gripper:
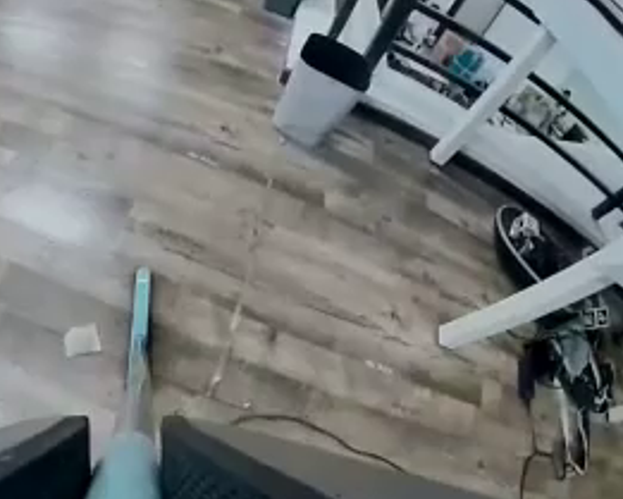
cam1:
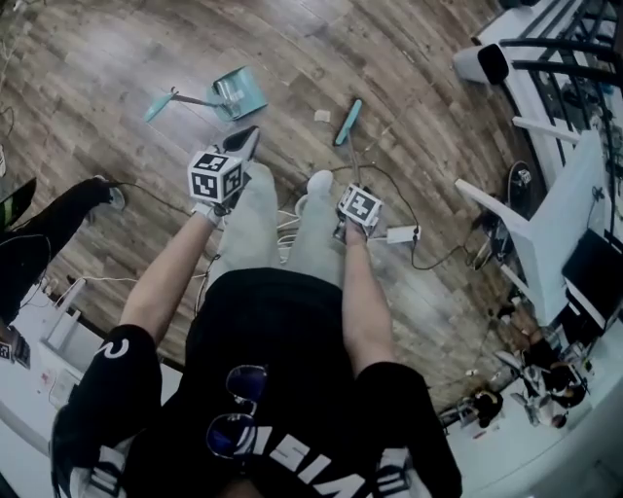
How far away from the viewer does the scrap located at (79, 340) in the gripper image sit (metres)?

0.659

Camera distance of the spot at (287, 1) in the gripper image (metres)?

1.479

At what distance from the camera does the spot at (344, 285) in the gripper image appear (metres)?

0.980

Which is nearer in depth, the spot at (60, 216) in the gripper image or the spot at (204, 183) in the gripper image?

spot at (60, 216) in the gripper image

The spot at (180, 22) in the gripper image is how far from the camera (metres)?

1.219

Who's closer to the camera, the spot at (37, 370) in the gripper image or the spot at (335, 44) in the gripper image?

spot at (37, 370) in the gripper image

